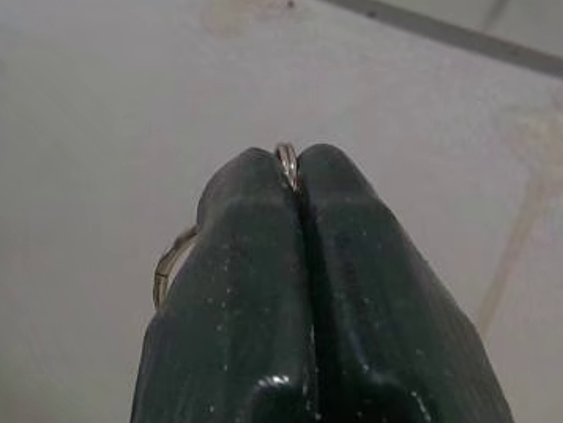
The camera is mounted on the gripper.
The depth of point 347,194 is 8 cm.
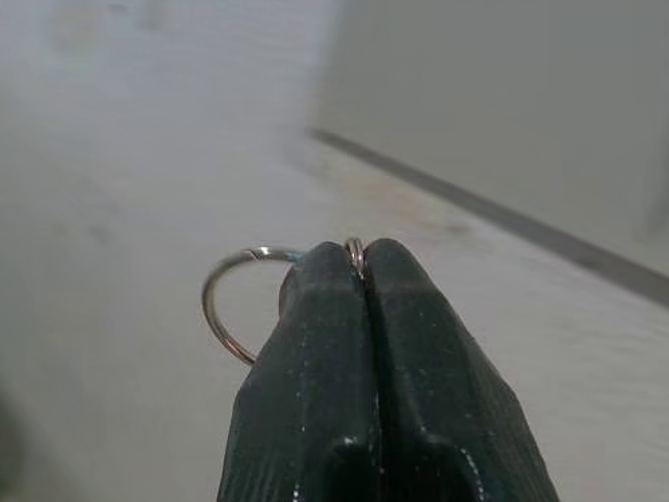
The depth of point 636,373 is 21 cm.
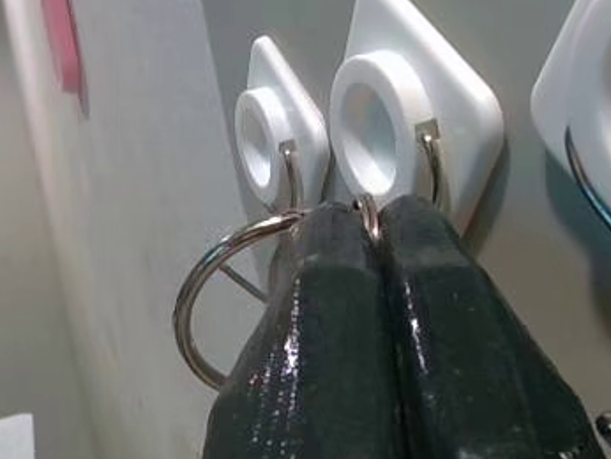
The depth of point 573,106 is 8 cm.
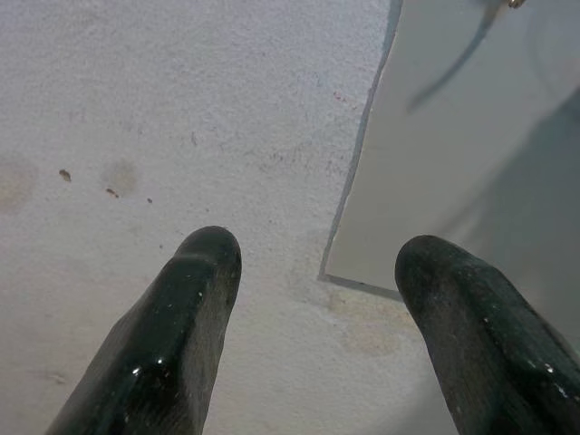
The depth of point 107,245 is 26 cm.
